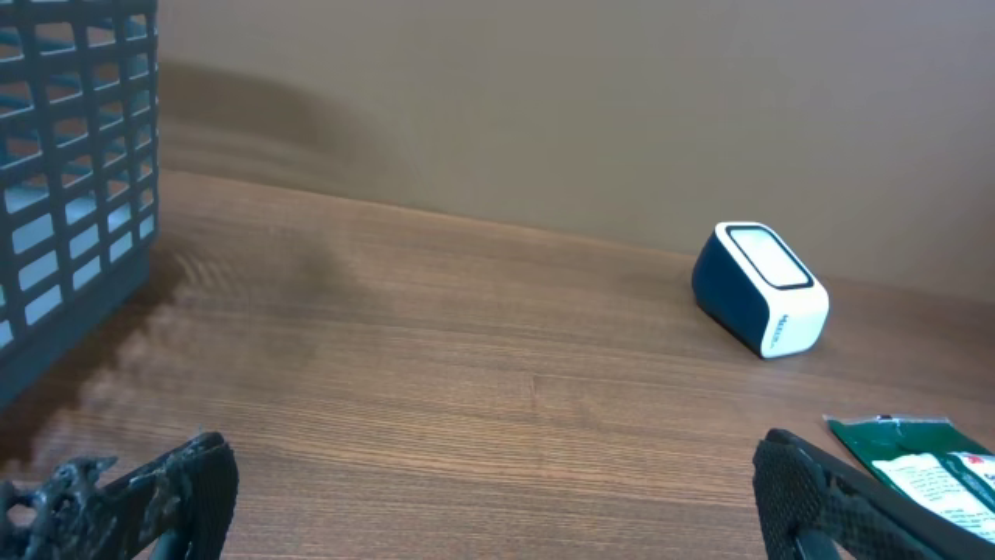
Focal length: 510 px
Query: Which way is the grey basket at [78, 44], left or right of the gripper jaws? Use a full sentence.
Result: From the hand's current position, the grey basket at [78, 44] is to the left.
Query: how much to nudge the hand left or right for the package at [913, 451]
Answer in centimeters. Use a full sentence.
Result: The horizontal offset in the image from the tool tip to the package at [913, 451] is 31.8 cm to the right.
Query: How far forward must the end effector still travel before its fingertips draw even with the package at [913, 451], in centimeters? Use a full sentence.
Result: The remaining forward travel before the fingers are even with the package at [913, 451] is 21.6 cm.
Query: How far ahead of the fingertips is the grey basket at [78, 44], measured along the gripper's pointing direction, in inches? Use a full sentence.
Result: Ignoring sideways offset, the grey basket at [78, 44] is ahead of the fingertips along the tool axis by 8.5 in.
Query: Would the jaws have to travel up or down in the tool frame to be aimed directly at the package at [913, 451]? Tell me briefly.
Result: It's down.
